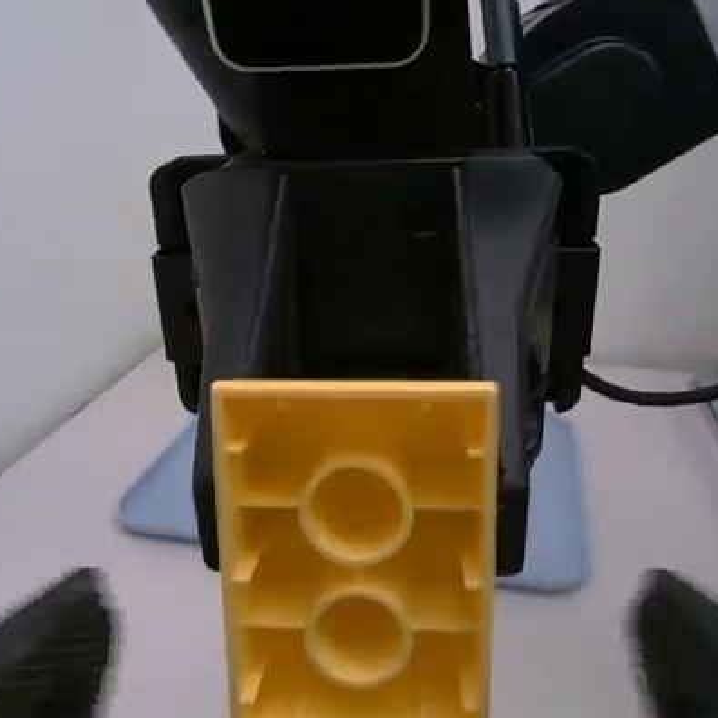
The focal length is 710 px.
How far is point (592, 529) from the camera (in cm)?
58.9
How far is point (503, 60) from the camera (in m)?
0.187
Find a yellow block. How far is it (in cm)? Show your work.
Pixel: (355, 485)
Opposite edges: (223, 570), (492, 573)
Size in pixels = √((492 − 223)² + (573 − 570)²) = 269 px
Physical size ≈ 3.1 cm
Depth = focal length × physical size / size in pixels = 710 × 3.1 / 269 = 8.2 cm
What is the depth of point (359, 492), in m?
0.083
